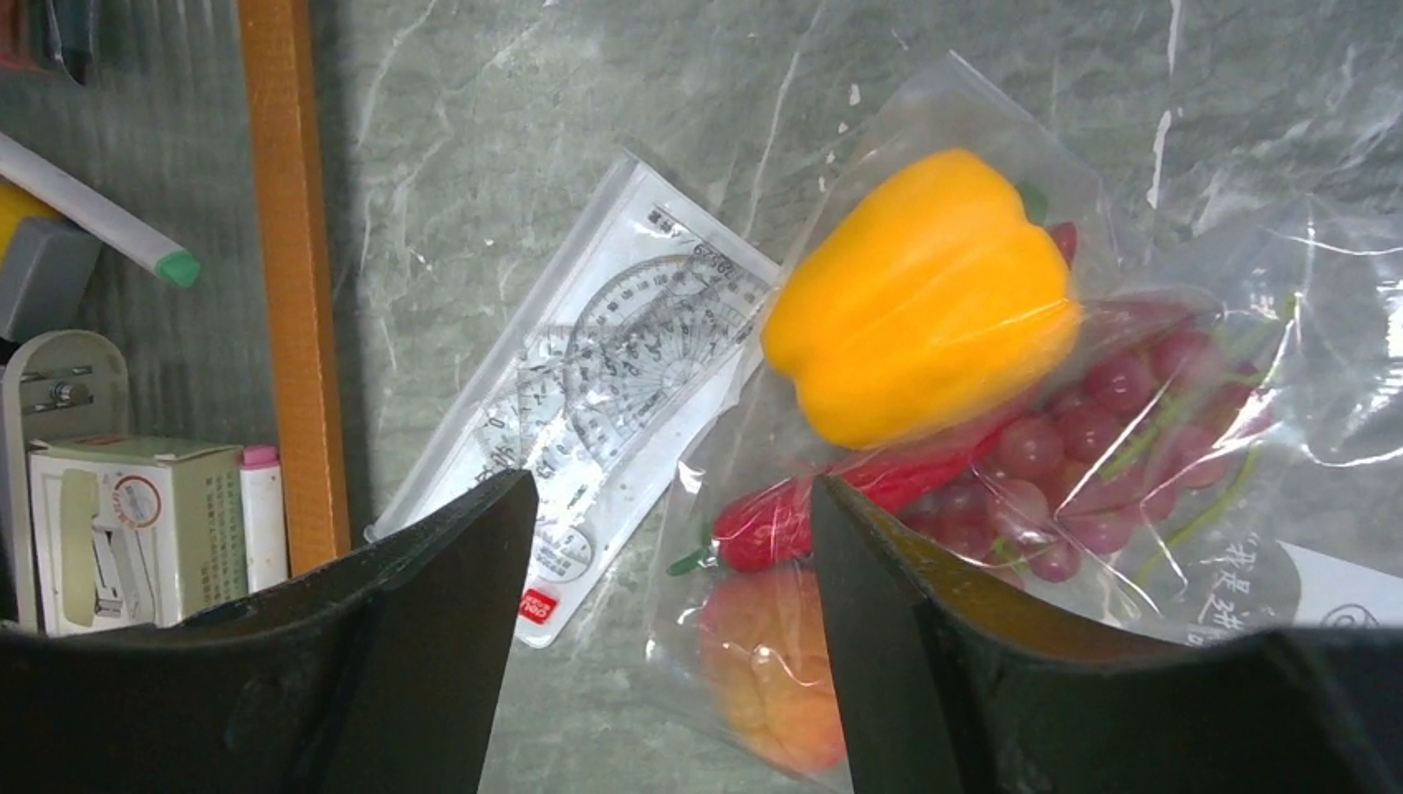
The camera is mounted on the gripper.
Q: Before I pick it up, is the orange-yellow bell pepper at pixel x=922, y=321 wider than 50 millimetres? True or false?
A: True
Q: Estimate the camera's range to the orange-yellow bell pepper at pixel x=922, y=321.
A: Approx. 181 millimetres
